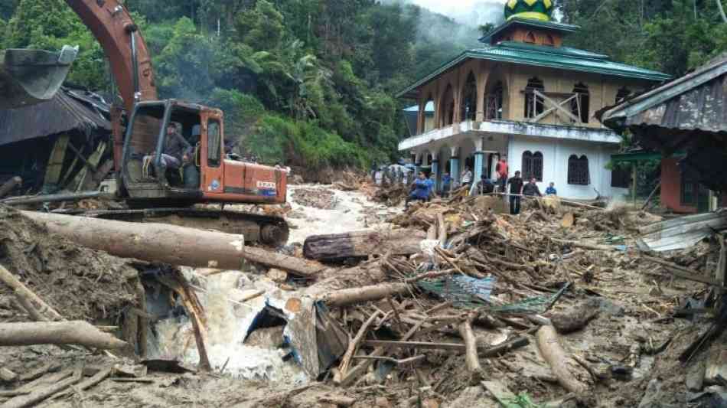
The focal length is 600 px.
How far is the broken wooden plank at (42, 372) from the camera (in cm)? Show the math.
Edge pixels: (19, 380), (59, 363)
Real span ~ 36.3 cm
Span in the image = sqrt((59 - 19)**2 + (380 - 363)**2) = 43 px
Depth = focal length * real span / span in the image = 600 * 36.3 / 43 = 506.5 cm
